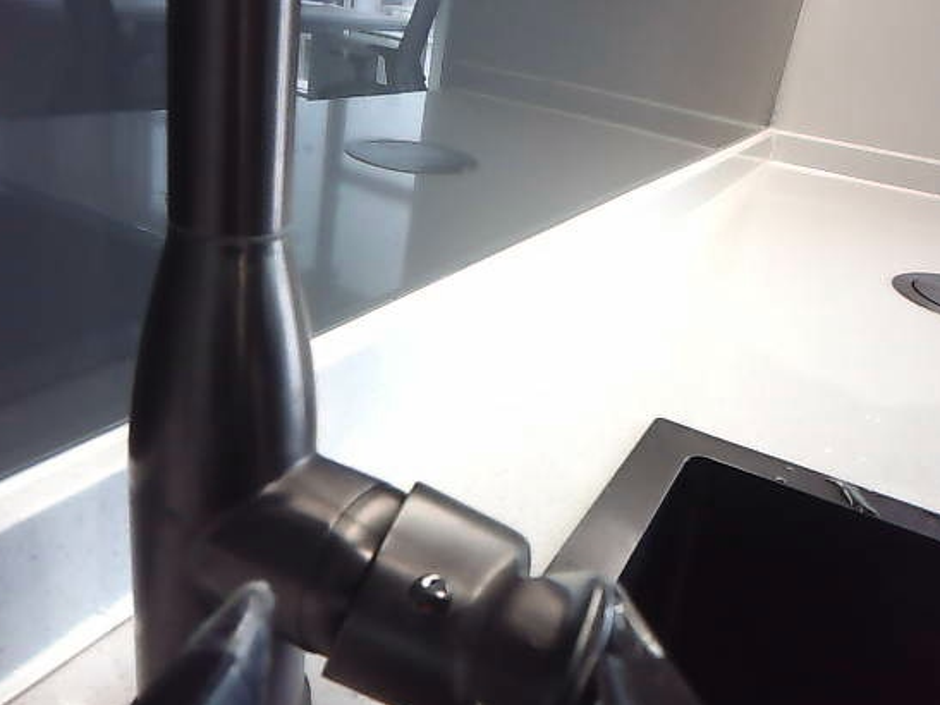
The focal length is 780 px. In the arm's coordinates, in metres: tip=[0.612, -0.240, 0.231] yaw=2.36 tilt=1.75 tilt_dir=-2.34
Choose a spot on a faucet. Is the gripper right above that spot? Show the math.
Faucet: at (404, 585)
Spot straight below the gripper: below the picture
Gap right in the picture ≈ -0.009 m
Gap up in the picture ≈ 0.050 m
Picture right, in the arm's axes = (cos(yaw), sin(yaw)) = (cos(2.36), sin(2.36)) = (-0.710, 0.704)
Picture up, in the arm's axes = (-sin(yaw), cos(yaw)) = (-0.704, -0.710)
Move = gap right × picture right + gap up × picture up = -0.009 × (-0.710, 0.704) + 0.050 × (-0.704, -0.710) = (-0.029, -0.042) m
New position = tip + move = (0.612, -0.240) + (-0.029, -0.042) = (0.583, -0.282) m
Length of the move = √((-0.029)² + (-0.042)²) = 0.051 m
Lined up (within 0.02 m)? 0.051 ≥ 0.02, so no
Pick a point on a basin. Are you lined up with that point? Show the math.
Basin: at (794, 588)
Spot straight below the gripper: below the picture
Gap right in the picture ≈ 0.149 m
Gap up in the picture ≈ 0.226 m
Picture right, in the arm's axes = (cos(yaw), sin(yaw)) = (cos(2.36), sin(2.36)) = (-0.710, 0.704)
Picture up, in the arm's axes = (-sin(yaw), cos(yaw)) = (-0.704, -0.710)
Move = gap right × picture right + gap up × picture up = 0.149 × (-0.710, 0.704) + 0.226 × (-0.704, -0.710) = (-0.265, -0.056) m
New position = tip + move = (0.612, -0.240) + (-0.265, -0.056) = (0.347, -0.296) m
Length of the move = √((-0.265)² + (-0.056)²) = 0.271 m
Lined up (within 0.02 m)? 0.271 ≥ 0.02, so no
